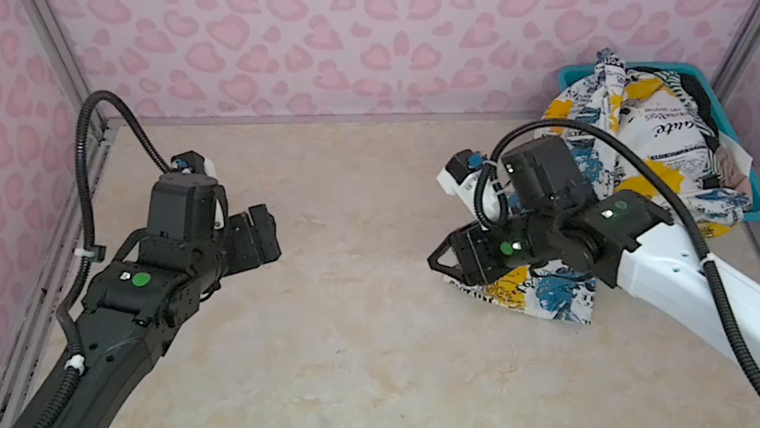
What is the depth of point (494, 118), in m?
1.250
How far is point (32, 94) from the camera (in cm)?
105.6
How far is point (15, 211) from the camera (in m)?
1.022
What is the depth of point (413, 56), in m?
1.164
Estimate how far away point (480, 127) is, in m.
1.227
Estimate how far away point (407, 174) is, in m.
1.153
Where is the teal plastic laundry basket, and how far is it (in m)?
(567, 77), 1.156 m
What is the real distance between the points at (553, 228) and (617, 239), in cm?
6.4
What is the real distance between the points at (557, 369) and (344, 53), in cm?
63.4
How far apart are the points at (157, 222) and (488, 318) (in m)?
0.556
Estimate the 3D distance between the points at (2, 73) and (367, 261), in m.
0.636
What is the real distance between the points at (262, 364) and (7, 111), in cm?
55.7
